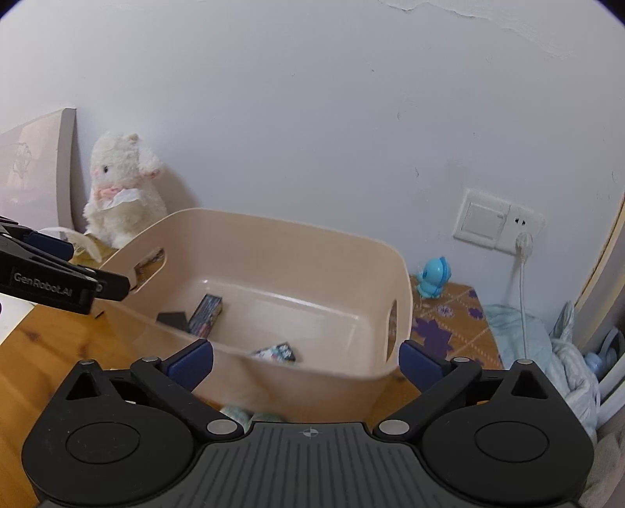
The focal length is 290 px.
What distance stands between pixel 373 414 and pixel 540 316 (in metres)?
0.51

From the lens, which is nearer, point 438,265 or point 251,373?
point 251,373

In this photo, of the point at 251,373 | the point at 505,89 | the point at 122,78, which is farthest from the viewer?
the point at 122,78

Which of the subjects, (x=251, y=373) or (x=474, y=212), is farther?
(x=474, y=212)

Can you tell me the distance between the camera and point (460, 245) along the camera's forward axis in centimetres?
46.2

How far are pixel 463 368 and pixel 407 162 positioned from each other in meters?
0.39

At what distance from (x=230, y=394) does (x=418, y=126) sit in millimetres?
419

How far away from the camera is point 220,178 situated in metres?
0.47

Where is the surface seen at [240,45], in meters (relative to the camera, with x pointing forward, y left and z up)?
(0.334, 0.105, 0.349)

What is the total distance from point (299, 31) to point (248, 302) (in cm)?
40.5

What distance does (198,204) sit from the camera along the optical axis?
50.4 centimetres

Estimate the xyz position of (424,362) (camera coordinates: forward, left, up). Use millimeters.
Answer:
(107, -46, -34)

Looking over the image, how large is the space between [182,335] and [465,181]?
441 millimetres

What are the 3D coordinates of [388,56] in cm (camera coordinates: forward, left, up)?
(31.7, -11.2, 31.0)

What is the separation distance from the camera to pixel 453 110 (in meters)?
0.34

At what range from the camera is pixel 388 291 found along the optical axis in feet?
1.09

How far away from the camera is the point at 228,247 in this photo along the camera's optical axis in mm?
389

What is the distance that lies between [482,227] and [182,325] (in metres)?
0.48

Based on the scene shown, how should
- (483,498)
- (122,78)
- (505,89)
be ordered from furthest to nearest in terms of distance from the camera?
1. (122,78)
2. (505,89)
3. (483,498)

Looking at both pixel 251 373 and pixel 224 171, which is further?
pixel 224 171

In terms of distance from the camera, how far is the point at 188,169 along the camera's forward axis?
466 mm

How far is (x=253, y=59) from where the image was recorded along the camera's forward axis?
347 millimetres

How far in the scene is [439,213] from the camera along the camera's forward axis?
43.9 cm
